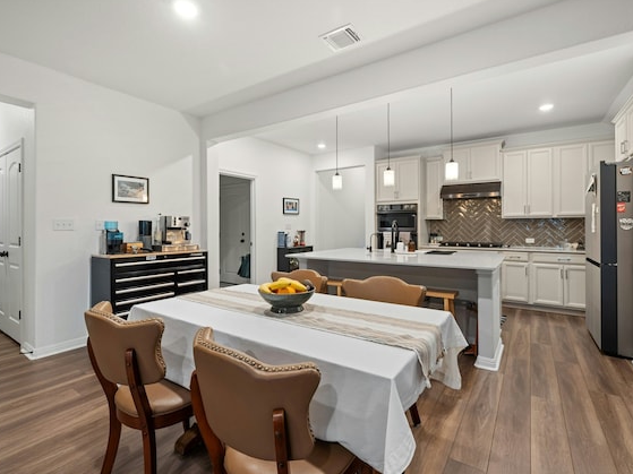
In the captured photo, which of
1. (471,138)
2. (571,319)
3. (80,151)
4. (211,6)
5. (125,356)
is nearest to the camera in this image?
(125,356)

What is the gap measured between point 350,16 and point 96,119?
110 inches

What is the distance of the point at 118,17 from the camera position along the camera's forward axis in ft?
7.82

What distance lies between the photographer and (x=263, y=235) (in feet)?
19.0

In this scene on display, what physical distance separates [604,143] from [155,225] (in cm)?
580

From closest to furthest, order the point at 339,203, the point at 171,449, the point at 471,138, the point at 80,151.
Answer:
the point at 171,449 → the point at 80,151 → the point at 471,138 → the point at 339,203

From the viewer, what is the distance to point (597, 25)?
78.4 inches

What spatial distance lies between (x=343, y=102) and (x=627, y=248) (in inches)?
112

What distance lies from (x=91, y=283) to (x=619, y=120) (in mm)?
5802

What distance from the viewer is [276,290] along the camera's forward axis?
1.70 metres

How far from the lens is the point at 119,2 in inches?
87.8

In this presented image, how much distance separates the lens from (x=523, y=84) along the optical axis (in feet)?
11.1

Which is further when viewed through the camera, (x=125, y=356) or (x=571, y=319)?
(x=571, y=319)

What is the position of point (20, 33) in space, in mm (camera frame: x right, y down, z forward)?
(-2246, -1553, 2603)

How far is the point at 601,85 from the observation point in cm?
338

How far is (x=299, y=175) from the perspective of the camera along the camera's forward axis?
6.54 meters

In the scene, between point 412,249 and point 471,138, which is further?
point 471,138

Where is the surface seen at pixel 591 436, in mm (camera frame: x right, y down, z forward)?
(1556, 1125, 1830)

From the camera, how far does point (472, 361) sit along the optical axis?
2908 millimetres

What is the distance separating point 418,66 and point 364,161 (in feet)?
11.2

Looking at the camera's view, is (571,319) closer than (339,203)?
Yes

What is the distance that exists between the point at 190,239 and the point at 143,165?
101 centimetres

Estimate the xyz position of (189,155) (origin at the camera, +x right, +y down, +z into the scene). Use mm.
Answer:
(-1652, -1067, 4402)
